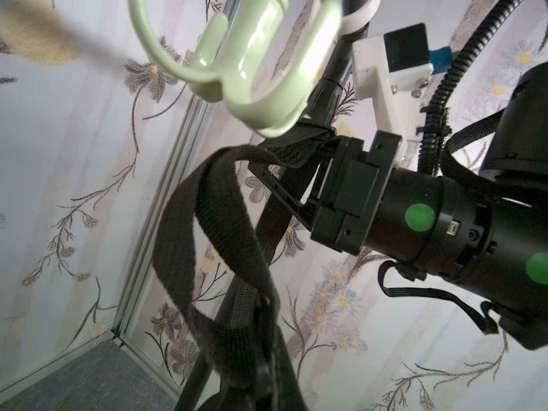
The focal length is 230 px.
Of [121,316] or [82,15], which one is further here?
[121,316]

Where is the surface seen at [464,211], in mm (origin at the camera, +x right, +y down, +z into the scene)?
(92, 3, 116)

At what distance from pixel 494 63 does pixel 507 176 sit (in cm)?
40.8

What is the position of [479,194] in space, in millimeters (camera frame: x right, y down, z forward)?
(103, -5, 121)

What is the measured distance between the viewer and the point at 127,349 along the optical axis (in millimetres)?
556

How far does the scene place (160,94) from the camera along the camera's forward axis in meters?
0.450

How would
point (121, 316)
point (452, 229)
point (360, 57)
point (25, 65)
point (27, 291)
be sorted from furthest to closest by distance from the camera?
point (121, 316)
point (27, 291)
point (25, 65)
point (360, 57)
point (452, 229)

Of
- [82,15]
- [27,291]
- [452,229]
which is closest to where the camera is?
[452,229]

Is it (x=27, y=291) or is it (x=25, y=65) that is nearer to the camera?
(x=25, y=65)

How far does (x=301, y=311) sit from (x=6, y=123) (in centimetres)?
54.8

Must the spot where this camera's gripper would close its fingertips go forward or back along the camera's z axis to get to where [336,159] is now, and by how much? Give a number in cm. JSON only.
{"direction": "forward", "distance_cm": 4.3}

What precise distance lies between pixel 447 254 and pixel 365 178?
5.6 centimetres

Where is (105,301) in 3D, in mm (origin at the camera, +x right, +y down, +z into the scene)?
(-411, 218, 541)

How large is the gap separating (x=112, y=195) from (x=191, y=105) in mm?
249

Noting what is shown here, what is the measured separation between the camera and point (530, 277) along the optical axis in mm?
110

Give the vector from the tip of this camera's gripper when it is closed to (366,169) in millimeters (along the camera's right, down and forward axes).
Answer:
(49, -67, 20)

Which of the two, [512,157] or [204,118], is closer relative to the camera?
[512,157]

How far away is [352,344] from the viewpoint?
468 mm

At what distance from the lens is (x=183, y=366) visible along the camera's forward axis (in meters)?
0.568

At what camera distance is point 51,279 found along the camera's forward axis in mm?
404

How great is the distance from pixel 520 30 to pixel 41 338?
3.237ft

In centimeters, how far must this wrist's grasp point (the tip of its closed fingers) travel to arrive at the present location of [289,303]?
42.8

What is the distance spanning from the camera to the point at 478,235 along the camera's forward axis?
115mm

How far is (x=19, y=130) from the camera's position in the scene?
29.1cm

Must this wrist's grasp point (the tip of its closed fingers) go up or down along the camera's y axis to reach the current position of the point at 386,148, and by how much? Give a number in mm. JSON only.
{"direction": "up", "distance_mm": 75}

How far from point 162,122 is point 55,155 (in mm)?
198

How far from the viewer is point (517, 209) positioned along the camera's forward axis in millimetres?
116
